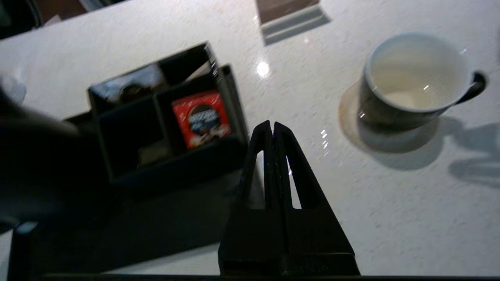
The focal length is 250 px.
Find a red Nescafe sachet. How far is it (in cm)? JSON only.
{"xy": [198, 108], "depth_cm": 31.6}
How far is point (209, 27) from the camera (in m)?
0.431
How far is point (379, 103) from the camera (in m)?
0.251
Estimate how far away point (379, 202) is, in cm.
29.7
